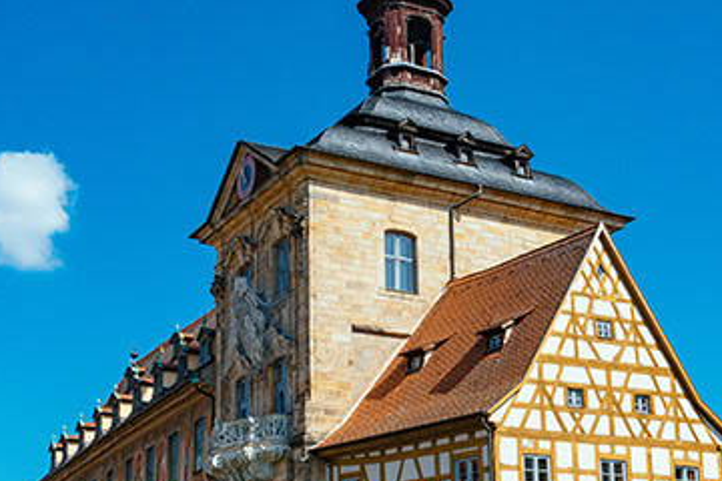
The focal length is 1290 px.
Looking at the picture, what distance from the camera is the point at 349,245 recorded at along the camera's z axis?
87.7 feet

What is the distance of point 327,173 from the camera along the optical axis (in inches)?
1053

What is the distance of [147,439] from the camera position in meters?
38.7

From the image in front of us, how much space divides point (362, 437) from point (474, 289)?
427 cm

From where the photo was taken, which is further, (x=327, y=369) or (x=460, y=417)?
(x=327, y=369)

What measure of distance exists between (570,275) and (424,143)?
6.66 metres

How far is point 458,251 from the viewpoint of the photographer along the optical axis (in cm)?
2805

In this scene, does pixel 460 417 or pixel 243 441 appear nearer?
pixel 460 417

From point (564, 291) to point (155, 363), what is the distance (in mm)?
20540

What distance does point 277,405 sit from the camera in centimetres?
2686

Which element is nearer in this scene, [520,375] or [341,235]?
[520,375]

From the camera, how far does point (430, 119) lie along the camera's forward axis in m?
30.1

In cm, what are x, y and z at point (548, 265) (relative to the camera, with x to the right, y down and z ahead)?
(353, 48, 2435)

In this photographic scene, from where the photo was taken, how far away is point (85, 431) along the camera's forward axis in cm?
4863

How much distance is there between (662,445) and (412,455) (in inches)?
182

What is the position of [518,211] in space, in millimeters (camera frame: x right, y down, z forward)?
(3506, -628, 28926)

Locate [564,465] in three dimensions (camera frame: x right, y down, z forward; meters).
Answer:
(3.54, 3.92, 22.17)

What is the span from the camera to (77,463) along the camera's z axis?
4786 centimetres

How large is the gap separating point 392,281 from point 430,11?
8360 millimetres

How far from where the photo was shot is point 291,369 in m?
26.4

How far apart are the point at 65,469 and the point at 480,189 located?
28051 millimetres
